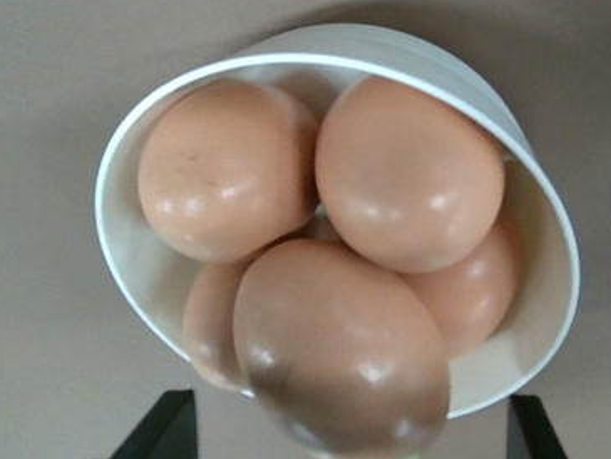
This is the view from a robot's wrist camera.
Of two statements, 'the bowl @ x=154, y=272 is left of the centre' and 'the bowl @ x=154, y=272 is right of the centre', which is false, the second or the first?
[A] the first
[B] the second
B
Moving the bowl @ x=154, y=272 the greatest distance sideways to touch a side border, which border, left or right, would it touch?
[A] right
[B] left
A
